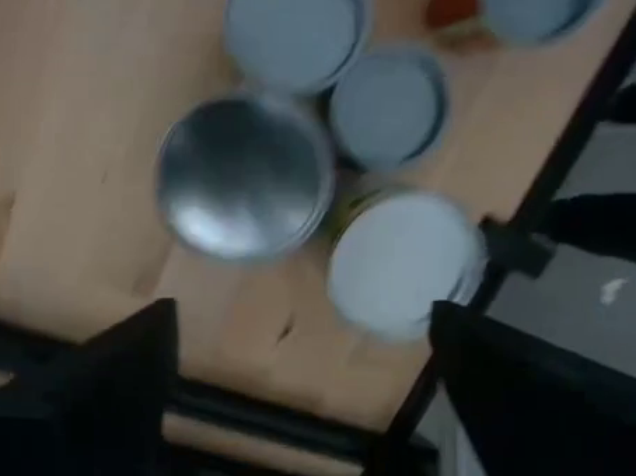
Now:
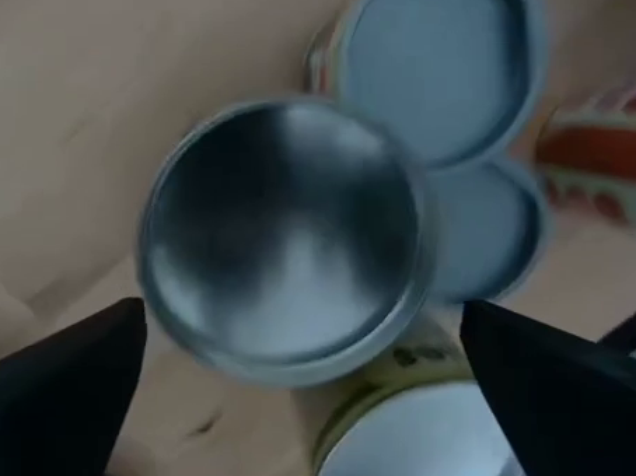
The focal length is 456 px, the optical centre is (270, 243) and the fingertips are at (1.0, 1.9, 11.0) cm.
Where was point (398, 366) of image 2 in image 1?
[351, 209]
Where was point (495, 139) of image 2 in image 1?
[356, 43]
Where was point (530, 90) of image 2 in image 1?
out of view
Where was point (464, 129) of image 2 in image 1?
[335, 43]
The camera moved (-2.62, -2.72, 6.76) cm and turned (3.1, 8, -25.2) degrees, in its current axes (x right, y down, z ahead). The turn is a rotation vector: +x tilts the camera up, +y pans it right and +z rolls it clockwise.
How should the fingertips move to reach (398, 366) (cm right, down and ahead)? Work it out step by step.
Match in image 1: (351, 209)
Lens distortion: small
Without the rotation = (351, 209) rotated by (-3.1, -8, 25.2) degrees = (290, 257)
Shift in y = 257 - 366 = -109 px
Pixels from centre = 257 - 243 = 14 px
Depth = (focal length * move down - pixels from centre * move ahead) / shift = (456 * (-2.72) - 14 * 6.76) / (-109) = (-1240.32 - 94.64) / (-109) = -1334.96 / (-109) = 12.2 cm
Right of the camera = (x - centre x) * depth / focal length = (398 - 270) * 12.2 / 456 = 3.4 cm
Down from the camera = (y - centre y) * depth / focal length = (366 - 243) * 12.2 / 456 = 3.3 cm
Offset = (right, down, depth) - fingertips = (3.4, 3.3, 12.2) - (1.0, 1.9, 11.0) = (2.4, 1.4, 1.2) cm
Between the fingers? maybe
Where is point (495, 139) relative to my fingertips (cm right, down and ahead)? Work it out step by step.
Match in image 1: (356, 43)
Lens distortion: small
Without the rotation = (356, 43) rotated by (-3.1, -8, 25.2) degrees = (360, 115)
Shift in x = 360 - 495 = -135 px
Pixels from centre = 360 - 270 = 90 px
Depth = (focal length * move right - pixels from centre * move ahead) / shift = (456 * (-2.62) - 90 * 6.76) / (-135) = (-1194.72 - 608.4) / (-135) = -1803.12 / (-135) = 13.4 cm
Right of the camera = (x - centre x) * depth / focal length = (495 - 270) * 13.4 / 456 = 6.6 cm
Down from the camera = (y - centre y) * depth / focal length = (139 - 243) * 13.4 / 456 = -3.1 cm
Offset = (right, down, depth) - fingertips = (6.6, -3.1, 13.4) - (1.0, 1.9, 11.0) = (5.6, -5.0, 2.4) cm
Between the fingers? no
